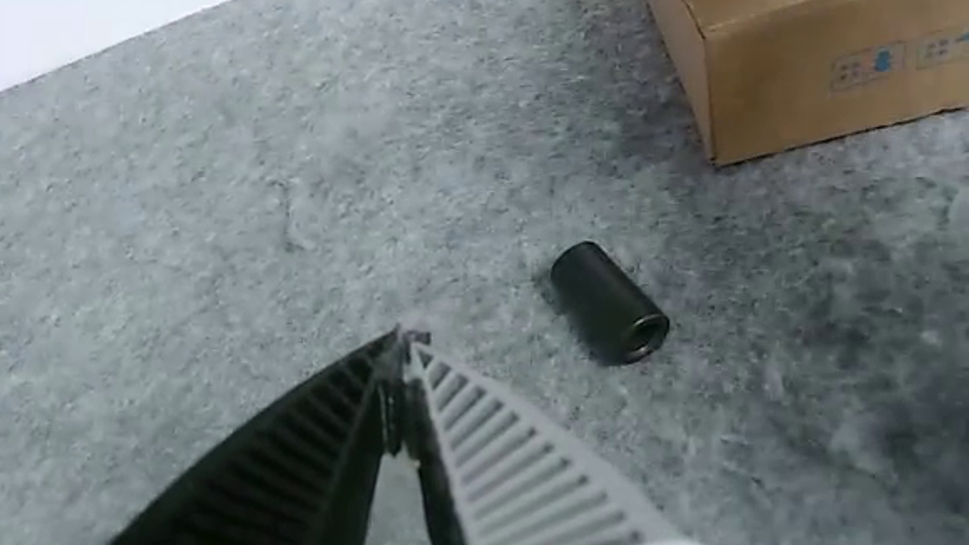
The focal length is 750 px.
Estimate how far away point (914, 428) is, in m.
0.171
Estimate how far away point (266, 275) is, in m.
0.278
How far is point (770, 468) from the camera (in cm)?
17.6
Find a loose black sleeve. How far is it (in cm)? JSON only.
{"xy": [608, 303], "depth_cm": 20.4}
